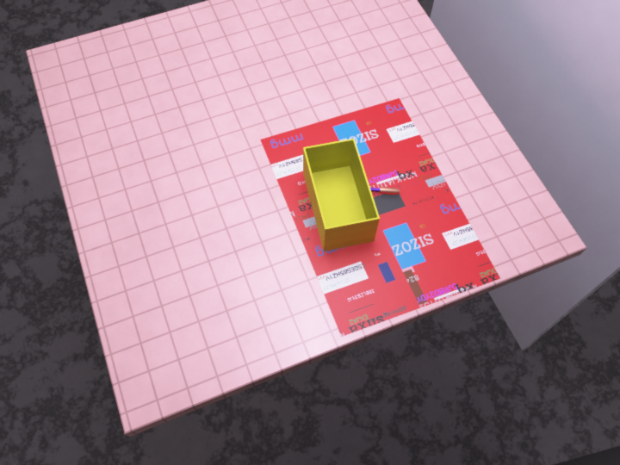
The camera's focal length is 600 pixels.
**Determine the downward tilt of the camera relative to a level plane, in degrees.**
63

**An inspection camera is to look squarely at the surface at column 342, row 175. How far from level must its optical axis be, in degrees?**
90

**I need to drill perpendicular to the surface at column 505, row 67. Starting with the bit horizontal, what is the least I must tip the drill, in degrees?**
0

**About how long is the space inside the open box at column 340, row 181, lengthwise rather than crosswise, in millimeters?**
144

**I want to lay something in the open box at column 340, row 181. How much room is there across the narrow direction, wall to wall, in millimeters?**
78

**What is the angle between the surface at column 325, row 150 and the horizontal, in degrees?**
90

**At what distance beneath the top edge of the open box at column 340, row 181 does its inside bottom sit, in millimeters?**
75

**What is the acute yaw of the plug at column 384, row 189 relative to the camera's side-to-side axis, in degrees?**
5

